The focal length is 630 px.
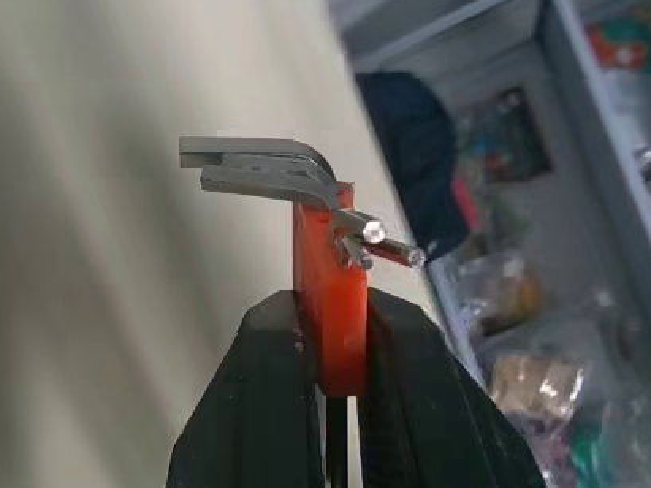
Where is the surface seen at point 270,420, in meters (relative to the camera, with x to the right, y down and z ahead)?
(-0.006, 0.019, 0.065)

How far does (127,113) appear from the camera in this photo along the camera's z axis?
18.0 centimetres

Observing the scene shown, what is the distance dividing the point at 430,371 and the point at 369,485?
0.02m

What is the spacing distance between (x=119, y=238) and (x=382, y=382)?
9.7cm

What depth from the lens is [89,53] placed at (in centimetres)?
17.2

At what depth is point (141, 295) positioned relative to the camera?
0.492 feet

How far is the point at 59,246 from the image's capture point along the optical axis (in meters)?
0.13

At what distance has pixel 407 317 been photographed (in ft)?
0.27

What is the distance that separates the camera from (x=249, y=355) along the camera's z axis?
0.07 metres

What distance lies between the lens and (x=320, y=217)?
3.45 inches

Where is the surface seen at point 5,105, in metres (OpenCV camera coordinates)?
(-0.068, -0.030, 0.127)

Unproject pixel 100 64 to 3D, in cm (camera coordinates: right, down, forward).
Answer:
(-6.5, -5.2, 17.6)

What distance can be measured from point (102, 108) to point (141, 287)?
2.07 inches

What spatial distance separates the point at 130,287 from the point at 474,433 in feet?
0.34

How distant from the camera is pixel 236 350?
2.92 inches

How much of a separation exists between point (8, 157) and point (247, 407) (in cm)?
8.6

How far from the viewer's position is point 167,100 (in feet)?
0.69

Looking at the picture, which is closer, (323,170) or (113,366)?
(323,170)

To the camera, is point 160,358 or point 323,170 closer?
point 323,170

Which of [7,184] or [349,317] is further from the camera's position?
[7,184]
